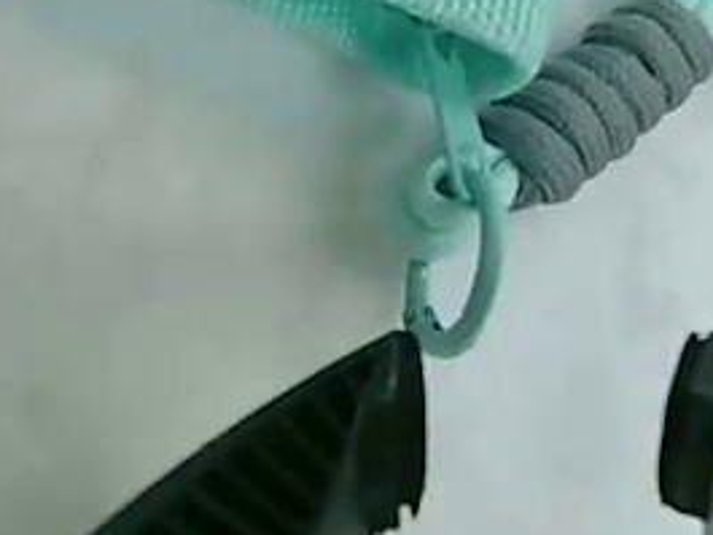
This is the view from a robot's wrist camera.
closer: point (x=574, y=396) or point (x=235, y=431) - point (x=235, y=431)
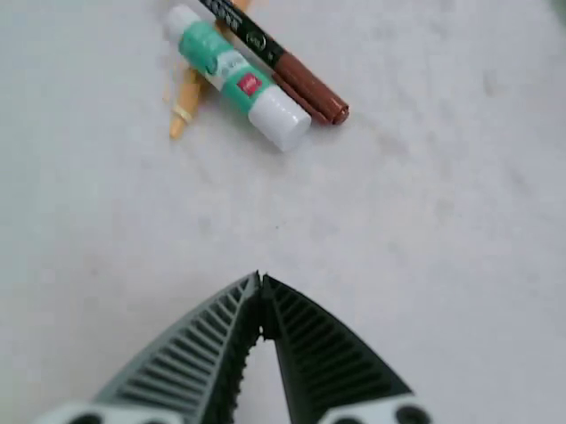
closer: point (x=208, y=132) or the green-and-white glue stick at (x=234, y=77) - the green-and-white glue stick at (x=234, y=77)
